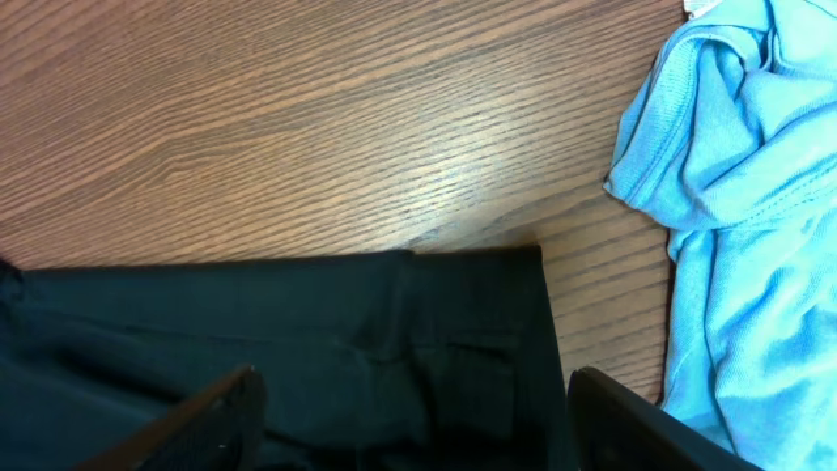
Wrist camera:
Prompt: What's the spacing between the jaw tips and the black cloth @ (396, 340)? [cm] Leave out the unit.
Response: 15.6

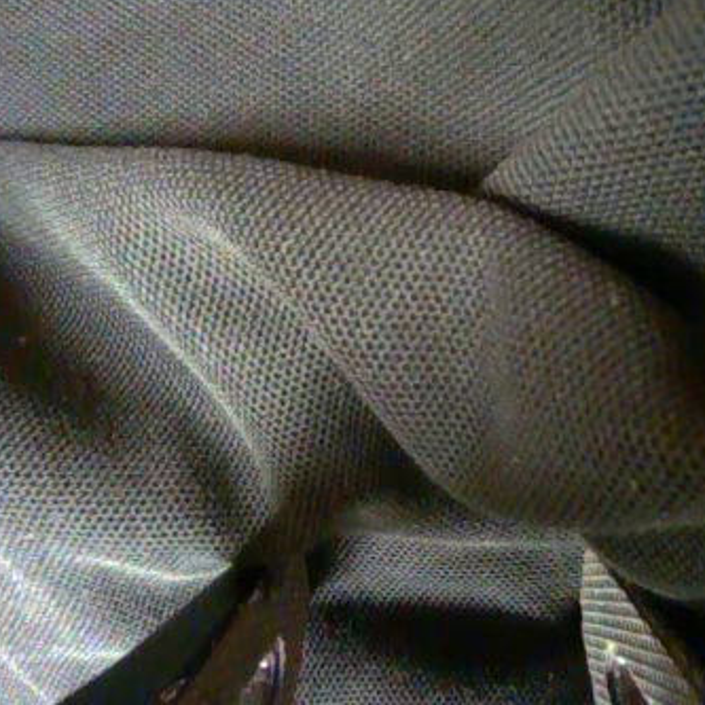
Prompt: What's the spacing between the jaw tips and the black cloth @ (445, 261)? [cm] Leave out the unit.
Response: 4.6

